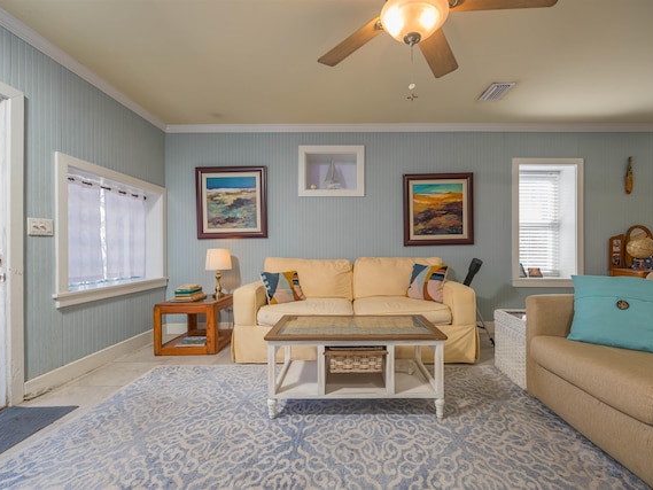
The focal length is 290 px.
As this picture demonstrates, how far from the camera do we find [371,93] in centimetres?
270

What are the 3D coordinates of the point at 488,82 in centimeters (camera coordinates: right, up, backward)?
(143, 143, -249)

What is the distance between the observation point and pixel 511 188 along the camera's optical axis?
3403 mm

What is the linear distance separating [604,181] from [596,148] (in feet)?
1.36

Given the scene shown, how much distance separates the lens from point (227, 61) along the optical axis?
2.26 metres

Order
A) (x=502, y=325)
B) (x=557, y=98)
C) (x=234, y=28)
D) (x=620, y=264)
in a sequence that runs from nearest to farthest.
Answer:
(x=234, y=28) < (x=502, y=325) < (x=557, y=98) < (x=620, y=264)

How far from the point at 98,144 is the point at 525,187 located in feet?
15.1

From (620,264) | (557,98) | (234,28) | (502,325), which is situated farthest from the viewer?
(620,264)

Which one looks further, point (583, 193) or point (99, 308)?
point (583, 193)

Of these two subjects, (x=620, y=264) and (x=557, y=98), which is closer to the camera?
(x=557, y=98)

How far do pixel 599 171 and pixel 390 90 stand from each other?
2855 mm

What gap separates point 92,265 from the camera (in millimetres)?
2655

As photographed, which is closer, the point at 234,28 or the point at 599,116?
the point at 234,28

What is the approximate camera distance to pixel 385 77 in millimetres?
2435

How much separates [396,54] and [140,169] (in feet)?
8.98

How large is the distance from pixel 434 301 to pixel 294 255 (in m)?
1.67

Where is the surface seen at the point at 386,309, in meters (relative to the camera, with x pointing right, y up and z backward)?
(0.53, -0.57, -2.51)

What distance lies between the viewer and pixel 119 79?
2564 millimetres

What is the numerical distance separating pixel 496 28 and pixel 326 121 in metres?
1.83

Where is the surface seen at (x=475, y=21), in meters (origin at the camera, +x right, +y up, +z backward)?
(0.95, 1.42, -1.80)

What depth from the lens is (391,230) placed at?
3.46 meters

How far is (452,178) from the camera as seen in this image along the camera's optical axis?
11.1 ft

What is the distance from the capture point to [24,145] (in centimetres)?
200
